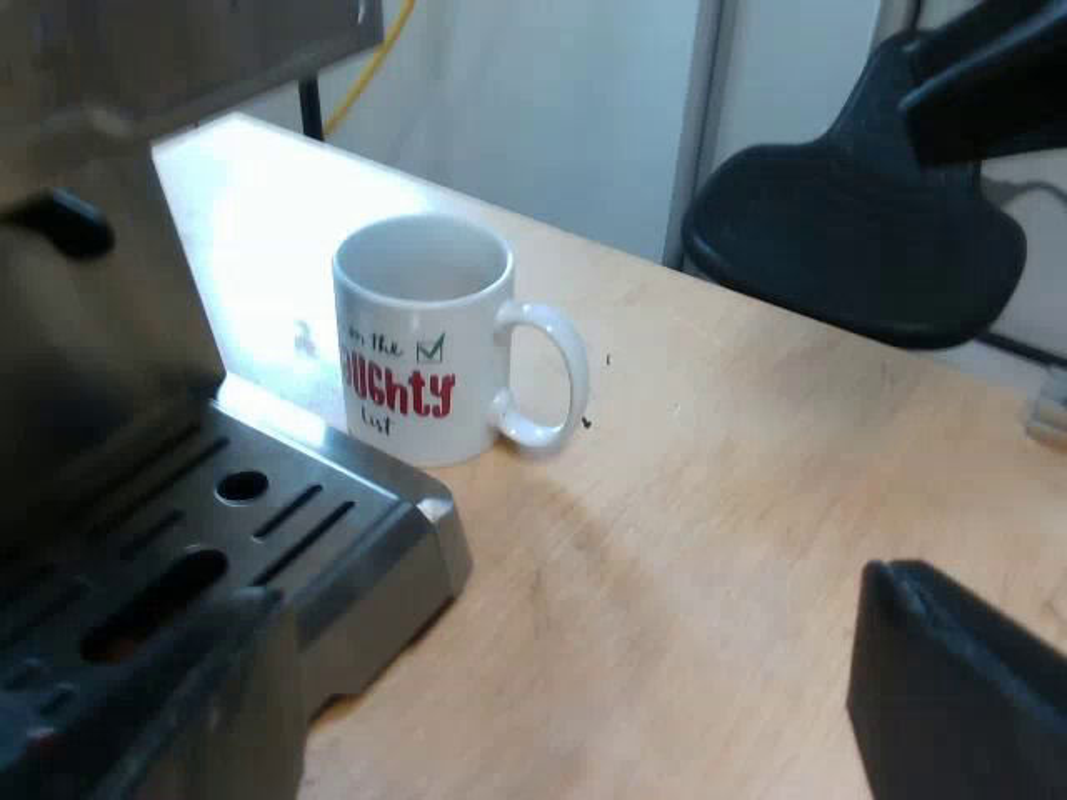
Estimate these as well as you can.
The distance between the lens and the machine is 35.7cm.
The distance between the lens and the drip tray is 36.6cm.
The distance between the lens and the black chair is 105.6cm.
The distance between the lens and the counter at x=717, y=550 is 45.1cm.
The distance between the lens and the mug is 42.7cm.
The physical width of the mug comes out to 10.3cm.
